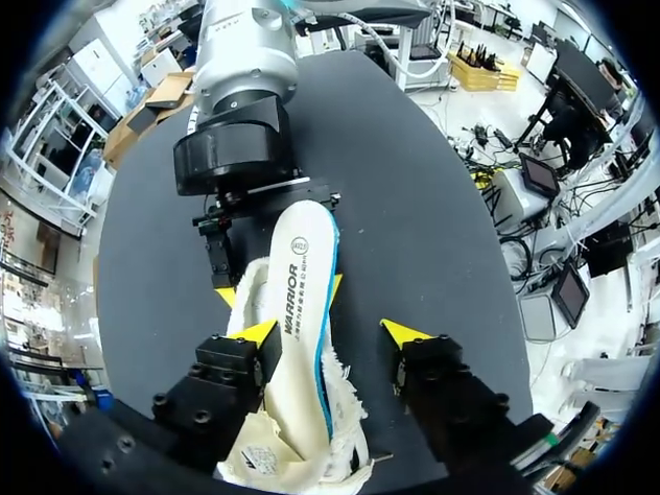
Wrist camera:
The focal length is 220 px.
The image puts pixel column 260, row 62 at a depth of 4.5 inches.
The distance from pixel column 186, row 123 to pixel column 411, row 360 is 20.6 inches.
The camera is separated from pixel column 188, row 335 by 8.3 inches.
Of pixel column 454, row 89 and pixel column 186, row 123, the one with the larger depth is pixel column 454, row 89.
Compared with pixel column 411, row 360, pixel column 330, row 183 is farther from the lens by 6.7 inches.
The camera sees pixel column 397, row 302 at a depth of 7.8 inches.
